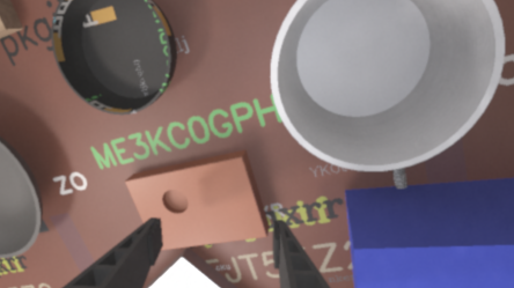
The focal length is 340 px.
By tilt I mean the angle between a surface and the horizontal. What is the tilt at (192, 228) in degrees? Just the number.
0

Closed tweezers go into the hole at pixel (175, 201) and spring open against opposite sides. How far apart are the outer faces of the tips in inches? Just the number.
0.7

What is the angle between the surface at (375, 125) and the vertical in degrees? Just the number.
7

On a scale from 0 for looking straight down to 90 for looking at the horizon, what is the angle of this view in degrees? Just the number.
22

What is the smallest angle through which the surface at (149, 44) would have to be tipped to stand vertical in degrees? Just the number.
90

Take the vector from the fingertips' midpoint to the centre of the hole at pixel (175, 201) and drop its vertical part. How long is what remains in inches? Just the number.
1.3

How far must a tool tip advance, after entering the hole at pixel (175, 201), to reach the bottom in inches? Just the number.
0.2

